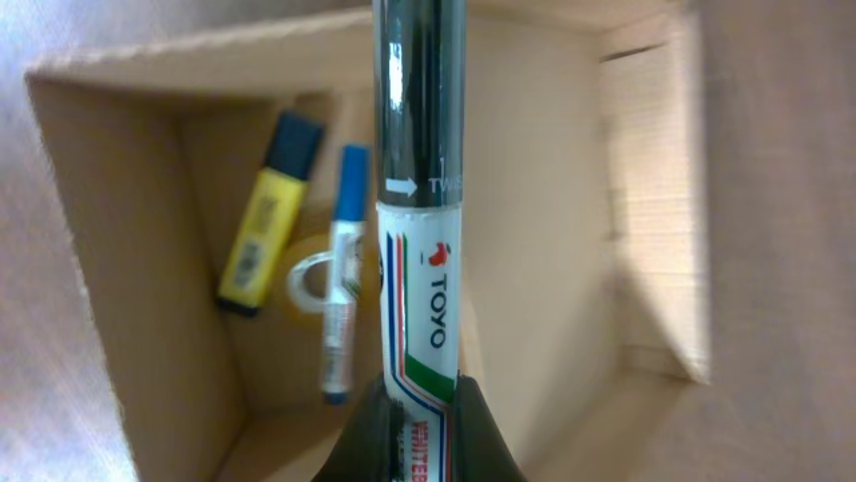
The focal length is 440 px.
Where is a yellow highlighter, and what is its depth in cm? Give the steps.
Location: (284, 174)
Endpoints: (235, 312), (304, 119)
Span in pixels = √((304 - 235)² + (312 - 119)²) = 205 px
True span ≈ 11.6 cm
Distance from the camera = focal length · true span / span in pixels = 440 · 11.6 / 205 = 24.9 cm
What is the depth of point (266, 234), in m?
0.240
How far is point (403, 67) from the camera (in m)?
0.063
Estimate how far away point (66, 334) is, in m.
0.259
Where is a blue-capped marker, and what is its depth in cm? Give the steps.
Location: (349, 218)
Endpoints: (333, 403), (354, 144)
Span in pixels = √((354 - 333)² + (403 - 144)²) = 260 px
True span ≈ 15.5 cm
Distance from the camera = focal length · true span / span in pixels = 440 · 15.5 / 260 = 26.2 cm
